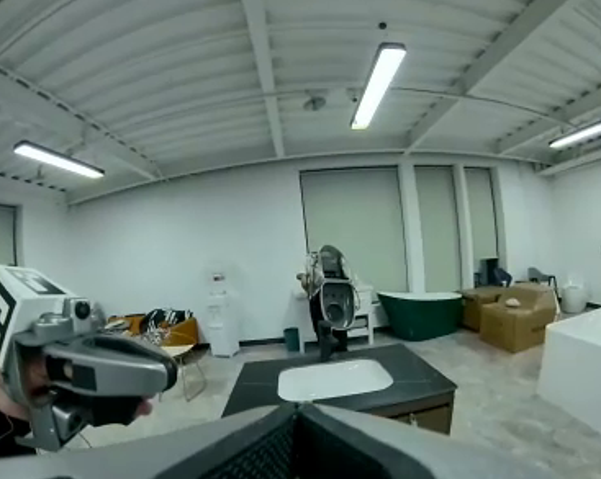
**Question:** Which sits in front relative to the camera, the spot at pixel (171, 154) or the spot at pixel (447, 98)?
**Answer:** spot at pixel (447, 98)

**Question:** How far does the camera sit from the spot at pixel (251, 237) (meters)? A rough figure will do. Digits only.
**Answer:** 3.7

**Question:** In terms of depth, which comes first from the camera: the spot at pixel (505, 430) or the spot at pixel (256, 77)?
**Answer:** spot at pixel (505, 430)

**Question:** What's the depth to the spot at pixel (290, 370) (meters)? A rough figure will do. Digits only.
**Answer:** 1.0

